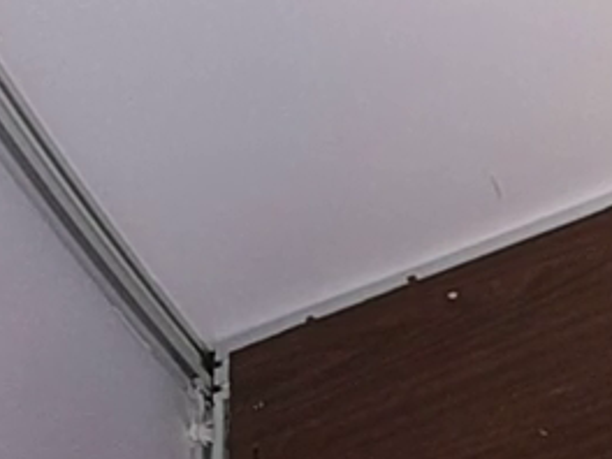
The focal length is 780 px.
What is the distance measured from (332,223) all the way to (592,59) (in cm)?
24.9

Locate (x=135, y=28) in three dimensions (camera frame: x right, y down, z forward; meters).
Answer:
(-0.127, -0.144, 0.551)

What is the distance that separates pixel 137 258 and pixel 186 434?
15.9 cm

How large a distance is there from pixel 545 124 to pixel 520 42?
7.6 cm

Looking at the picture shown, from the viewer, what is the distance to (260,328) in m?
0.704

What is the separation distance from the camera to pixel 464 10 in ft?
1.786

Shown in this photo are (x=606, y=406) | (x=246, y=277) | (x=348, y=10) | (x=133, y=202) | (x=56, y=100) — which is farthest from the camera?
(x=246, y=277)

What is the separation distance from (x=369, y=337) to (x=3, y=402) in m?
0.288

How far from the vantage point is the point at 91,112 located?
587 millimetres

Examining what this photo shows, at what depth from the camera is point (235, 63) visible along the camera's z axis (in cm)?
56.8

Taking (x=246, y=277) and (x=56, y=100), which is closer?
(x=56, y=100)

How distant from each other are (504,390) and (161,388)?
308 mm

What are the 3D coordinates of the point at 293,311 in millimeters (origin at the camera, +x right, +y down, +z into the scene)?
(-12, 74, 701)

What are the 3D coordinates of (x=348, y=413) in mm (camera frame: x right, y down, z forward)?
(30, 135, 564)

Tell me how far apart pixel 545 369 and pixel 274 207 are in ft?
0.838

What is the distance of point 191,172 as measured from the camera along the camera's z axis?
2.034 feet

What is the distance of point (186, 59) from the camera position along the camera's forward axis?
566 millimetres

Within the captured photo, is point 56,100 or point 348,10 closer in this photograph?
point 348,10

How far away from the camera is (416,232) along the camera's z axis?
655 millimetres

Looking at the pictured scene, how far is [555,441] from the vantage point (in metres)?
0.465

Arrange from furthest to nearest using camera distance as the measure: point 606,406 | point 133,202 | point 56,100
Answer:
point 133,202, point 56,100, point 606,406

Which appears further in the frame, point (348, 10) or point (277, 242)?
point (277, 242)

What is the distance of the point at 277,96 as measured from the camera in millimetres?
583
